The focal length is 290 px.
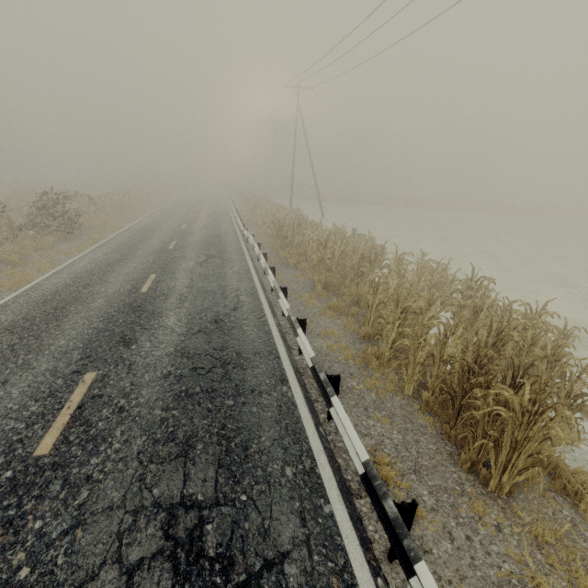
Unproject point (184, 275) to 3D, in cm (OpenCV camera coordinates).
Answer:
(-403, -69, 1079)

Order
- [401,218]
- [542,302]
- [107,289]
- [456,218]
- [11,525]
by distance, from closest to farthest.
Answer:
[11,525], [107,289], [542,302], [401,218], [456,218]

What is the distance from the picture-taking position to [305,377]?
19.6 feet

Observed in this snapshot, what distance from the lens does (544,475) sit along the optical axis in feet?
14.0

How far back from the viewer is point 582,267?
63.7 feet

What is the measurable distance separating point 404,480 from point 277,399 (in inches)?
88.6

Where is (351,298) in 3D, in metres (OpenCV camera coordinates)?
(1.76, 0.13, 9.00)

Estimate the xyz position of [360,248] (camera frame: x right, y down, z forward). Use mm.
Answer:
(2977, -2033, 13141)

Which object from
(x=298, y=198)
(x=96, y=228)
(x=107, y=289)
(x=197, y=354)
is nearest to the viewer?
(x=197, y=354)

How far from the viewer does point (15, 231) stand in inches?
600

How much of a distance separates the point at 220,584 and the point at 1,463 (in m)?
3.18

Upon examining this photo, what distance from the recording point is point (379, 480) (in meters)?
2.97

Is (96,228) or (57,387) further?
(96,228)

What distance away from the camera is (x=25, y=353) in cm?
588

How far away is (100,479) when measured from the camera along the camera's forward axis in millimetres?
3570

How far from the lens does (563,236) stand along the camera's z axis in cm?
3167

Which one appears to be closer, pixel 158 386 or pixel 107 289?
pixel 158 386

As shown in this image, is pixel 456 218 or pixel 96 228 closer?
pixel 96 228

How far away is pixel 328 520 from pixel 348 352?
3696 mm
